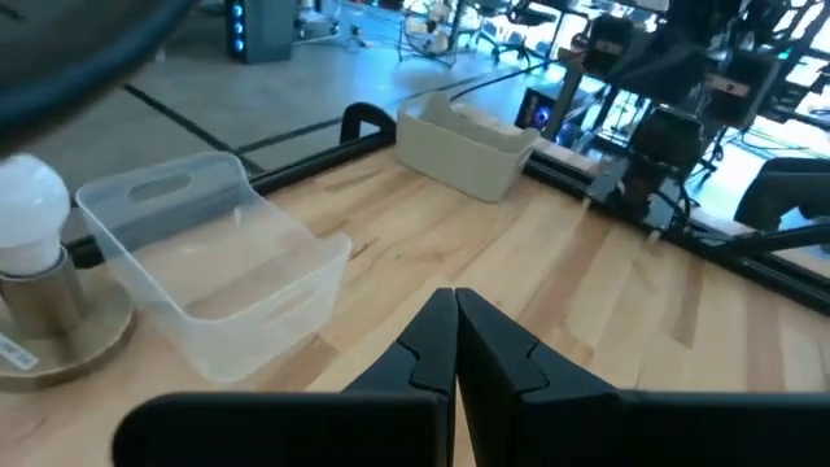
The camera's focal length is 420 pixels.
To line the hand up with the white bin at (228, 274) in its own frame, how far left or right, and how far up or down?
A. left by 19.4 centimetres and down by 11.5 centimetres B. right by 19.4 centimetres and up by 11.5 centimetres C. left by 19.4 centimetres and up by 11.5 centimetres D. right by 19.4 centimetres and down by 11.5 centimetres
A
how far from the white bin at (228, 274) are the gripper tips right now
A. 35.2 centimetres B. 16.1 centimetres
A
